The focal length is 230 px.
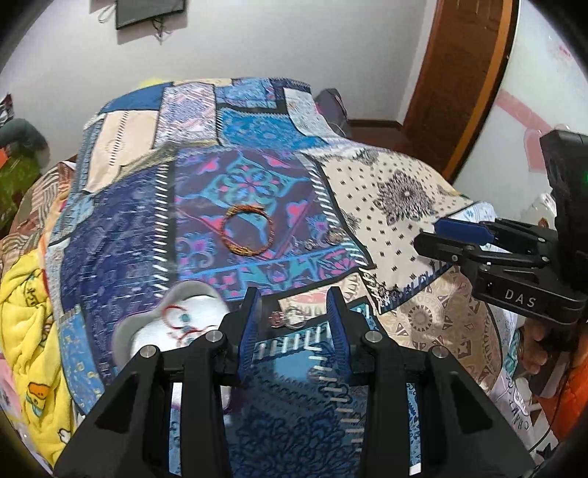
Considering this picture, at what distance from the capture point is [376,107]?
172.3cm

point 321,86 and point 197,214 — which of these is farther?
point 321,86

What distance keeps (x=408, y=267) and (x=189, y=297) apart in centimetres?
22.0

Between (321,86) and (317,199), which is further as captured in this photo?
(321,86)

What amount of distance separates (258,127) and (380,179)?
0.384 meters

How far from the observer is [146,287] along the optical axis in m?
0.175

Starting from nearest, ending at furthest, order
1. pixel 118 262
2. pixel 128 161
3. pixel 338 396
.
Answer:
1. pixel 338 396
2. pixel 118 262
3. pixel 128 161

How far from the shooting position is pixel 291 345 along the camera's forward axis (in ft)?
0.554

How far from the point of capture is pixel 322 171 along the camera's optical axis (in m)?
0.309

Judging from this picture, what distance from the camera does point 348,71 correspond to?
1339mm

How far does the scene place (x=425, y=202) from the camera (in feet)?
0.910

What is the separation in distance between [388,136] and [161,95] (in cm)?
188.8

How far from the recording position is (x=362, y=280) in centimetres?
21.7

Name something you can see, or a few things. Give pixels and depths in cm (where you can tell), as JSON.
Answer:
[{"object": "patchwork bedspread", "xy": [386, 191], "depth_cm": 31.3}, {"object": "orange braided bracelet", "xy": [248, 229]}, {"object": "yellow blanket", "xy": [26, 305]}, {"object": "grey-rimmed white jewelry tray", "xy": [128, 327], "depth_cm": 12.5}, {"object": "small charm", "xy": [290, 317], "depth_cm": 18.7}]

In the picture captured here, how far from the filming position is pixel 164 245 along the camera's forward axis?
206mm

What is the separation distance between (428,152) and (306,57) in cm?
128.2

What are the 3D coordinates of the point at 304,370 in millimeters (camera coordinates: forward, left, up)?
(154, -7, -104)

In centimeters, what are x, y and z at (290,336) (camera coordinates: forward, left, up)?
(17.4, 0.4, -8.3)
